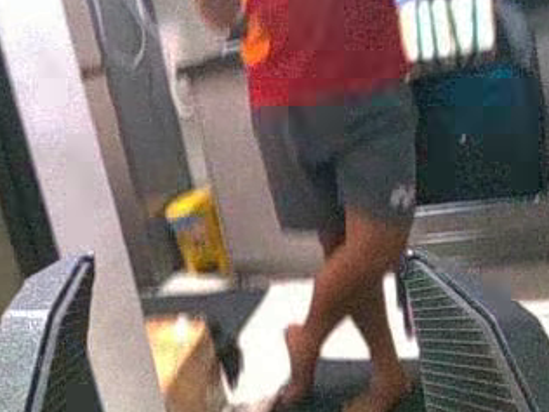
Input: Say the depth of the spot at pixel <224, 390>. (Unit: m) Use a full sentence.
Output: Seen from the camera, the spot at pixel <224, 390> lies at a depth of 1.548m.
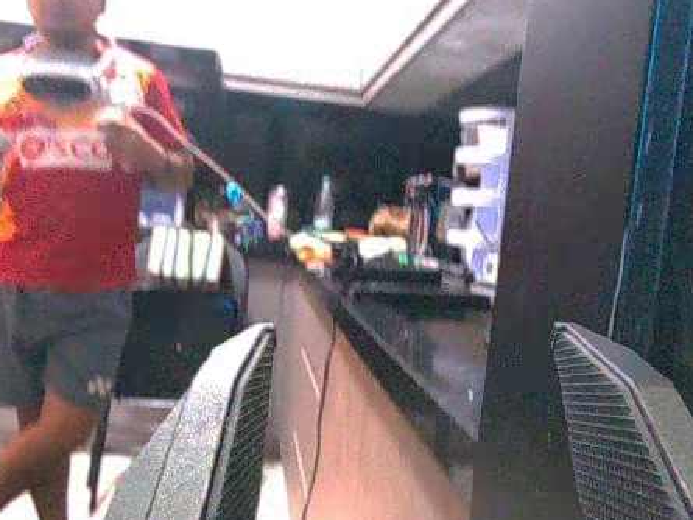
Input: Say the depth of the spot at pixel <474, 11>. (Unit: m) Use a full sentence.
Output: Seen from the camera, the spot at pixel <474, 11> lies at a depth of 1.268m.
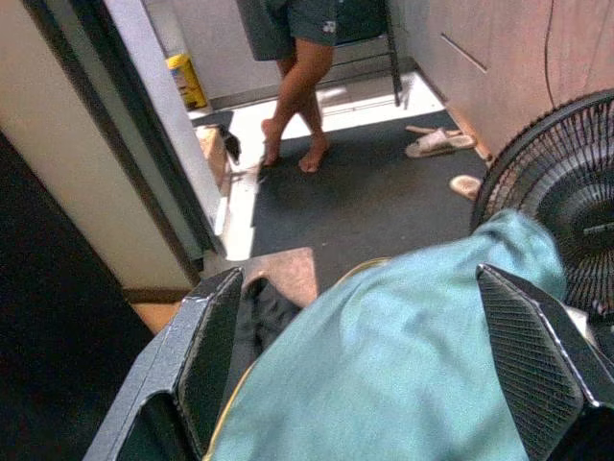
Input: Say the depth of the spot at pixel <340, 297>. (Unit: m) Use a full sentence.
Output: Seen from the camera, the spot at pixel <340, 297> lies at a depth of 0.261m.
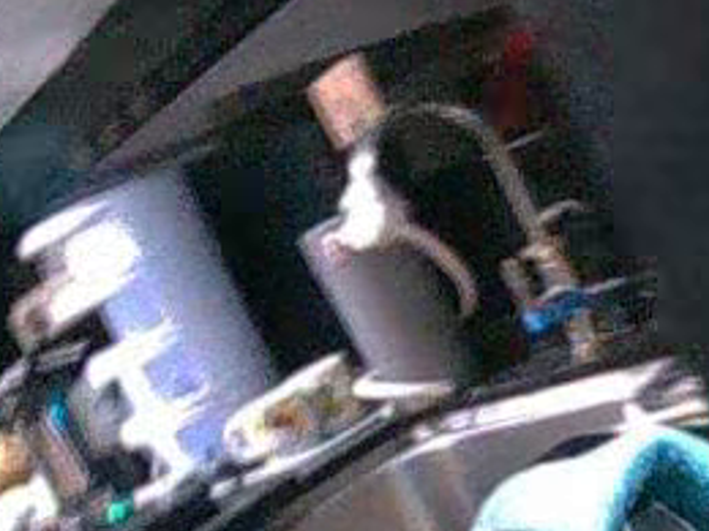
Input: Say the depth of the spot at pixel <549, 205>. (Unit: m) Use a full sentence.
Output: Seen from the camera, the spot at pixel <549, 205> lies at a depth of 1.062m.
